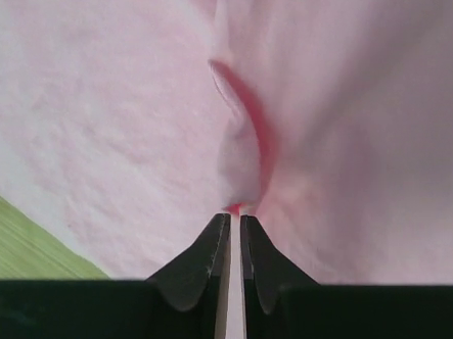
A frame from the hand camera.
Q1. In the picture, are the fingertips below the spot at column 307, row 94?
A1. Yes.

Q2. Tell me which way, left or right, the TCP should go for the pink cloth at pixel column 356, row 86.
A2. Right.

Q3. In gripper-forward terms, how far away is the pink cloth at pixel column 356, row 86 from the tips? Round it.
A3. 4 cm.

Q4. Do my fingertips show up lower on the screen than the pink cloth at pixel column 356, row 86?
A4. Yes.

